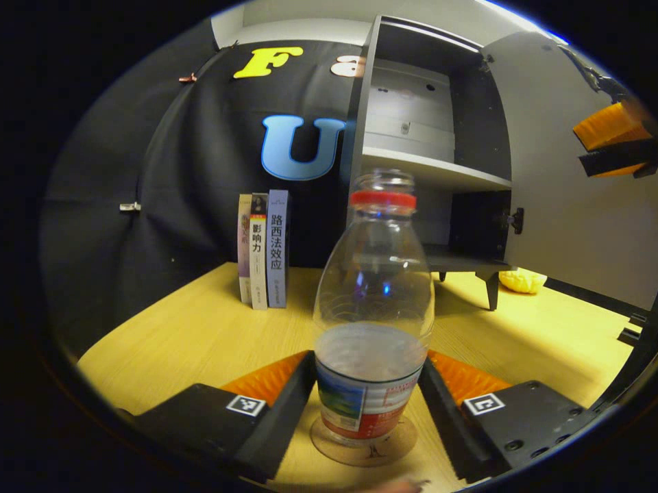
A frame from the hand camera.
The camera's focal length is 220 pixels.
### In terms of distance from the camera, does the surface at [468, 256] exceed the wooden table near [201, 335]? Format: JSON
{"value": true}

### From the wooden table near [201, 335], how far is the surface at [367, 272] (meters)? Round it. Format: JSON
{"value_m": 0.34}

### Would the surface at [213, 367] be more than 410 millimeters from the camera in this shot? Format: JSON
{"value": false}

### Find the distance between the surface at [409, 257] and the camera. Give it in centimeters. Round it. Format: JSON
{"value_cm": 9}

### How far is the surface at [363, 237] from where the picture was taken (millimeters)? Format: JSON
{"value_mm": 96}

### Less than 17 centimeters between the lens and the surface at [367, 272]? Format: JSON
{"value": true}

